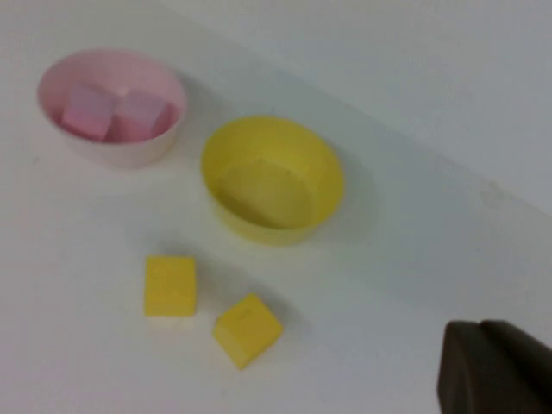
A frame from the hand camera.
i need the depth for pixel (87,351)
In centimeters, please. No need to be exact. ~39 cm.
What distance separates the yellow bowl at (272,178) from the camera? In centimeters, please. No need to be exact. ~51 cm.
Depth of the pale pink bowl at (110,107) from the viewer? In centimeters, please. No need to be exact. ~50 cm.
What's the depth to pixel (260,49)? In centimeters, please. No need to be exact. ~59 cm.
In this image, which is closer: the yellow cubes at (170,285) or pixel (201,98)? The yellow cubes at (170,285).
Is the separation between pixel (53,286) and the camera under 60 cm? Yes.
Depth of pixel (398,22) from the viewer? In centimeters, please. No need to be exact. ~49 cm.
